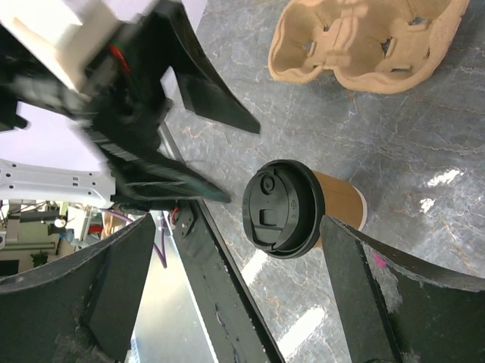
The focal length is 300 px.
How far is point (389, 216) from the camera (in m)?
0.282
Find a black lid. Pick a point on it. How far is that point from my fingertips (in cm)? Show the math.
Where the fingertips would meet: at (237, 223), depth ≈ 14.9 cm
Black lid: at (283, 204), depth ≈ 24.4 cm
Ahead = object depth - fingertip depth = 24.4 - 14.9 = 9.5 cm
Right of the fingertips ≈ 3.7 cm
Down from the fingertips ≈ -0.2 cm
Total distance = √(ahead² + right² + down²) = √(9.5² + 3.7² + (-0.2)²) = 10.2 cm
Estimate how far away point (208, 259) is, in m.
0.533
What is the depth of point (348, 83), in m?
0.282
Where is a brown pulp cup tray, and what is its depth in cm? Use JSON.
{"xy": [381, 45], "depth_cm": 30.0}
